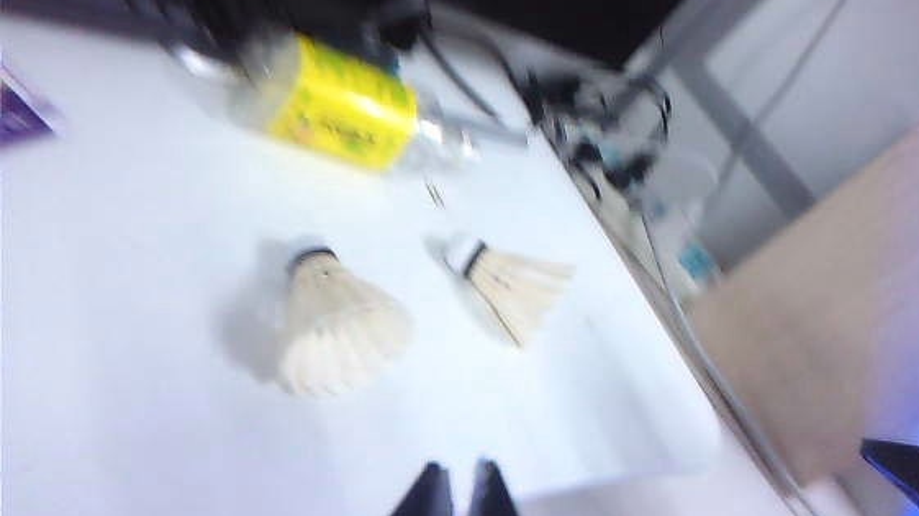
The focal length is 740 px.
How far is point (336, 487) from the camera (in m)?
0.338
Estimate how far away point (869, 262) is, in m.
0.665
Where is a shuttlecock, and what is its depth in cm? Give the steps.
Pixel: (518, 289)
Edge pixels: (478, 240), (547, 309)
Apparent size = √((547 − 478)² + (309 − 240)²) = 98 px
Real size ≈ 6.9 cm
Distance = focal length × real size ÷ apparent size = 740 × 6.9 ÷ 98 = 52.1 cm
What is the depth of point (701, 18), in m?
0.937
